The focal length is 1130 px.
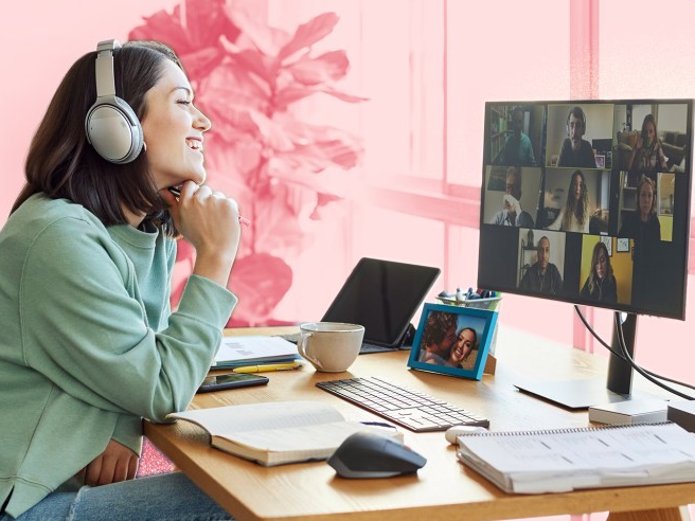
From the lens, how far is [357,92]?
3.54 meters

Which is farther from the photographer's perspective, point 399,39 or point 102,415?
point 399,39

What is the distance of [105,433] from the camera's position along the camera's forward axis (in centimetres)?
152

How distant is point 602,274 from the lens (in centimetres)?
165

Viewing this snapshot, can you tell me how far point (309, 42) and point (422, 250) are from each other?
0.70 metres

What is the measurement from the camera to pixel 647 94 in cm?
223

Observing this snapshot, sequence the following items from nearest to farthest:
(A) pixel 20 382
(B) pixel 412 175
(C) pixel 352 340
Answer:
(A) pixel 20 382
(C) pixel 352 340
(B) pixel 412 175

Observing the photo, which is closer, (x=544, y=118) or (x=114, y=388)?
(x=114, y=388)

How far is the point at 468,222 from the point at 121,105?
151cm

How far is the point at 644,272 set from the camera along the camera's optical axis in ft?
5.19

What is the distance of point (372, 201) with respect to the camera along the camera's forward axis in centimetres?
355

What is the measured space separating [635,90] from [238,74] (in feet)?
3.84

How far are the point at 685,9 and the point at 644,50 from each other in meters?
0.13

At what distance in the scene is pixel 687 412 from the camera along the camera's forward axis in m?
1.39

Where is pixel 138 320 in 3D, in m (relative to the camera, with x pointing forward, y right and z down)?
(1.50, -0.28, 0.08)

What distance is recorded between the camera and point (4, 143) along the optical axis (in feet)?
10.6

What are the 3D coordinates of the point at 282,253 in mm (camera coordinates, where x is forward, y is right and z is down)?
(3345, -194, -20)

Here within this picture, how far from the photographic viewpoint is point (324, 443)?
4.27 ft

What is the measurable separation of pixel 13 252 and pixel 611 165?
2.76 ft

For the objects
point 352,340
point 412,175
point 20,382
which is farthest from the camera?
point 412,175

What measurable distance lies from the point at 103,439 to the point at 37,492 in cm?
11

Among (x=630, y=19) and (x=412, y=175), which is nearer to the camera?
(x=630, y=19)

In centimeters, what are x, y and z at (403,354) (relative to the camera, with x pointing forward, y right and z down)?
(203, 10, 17)
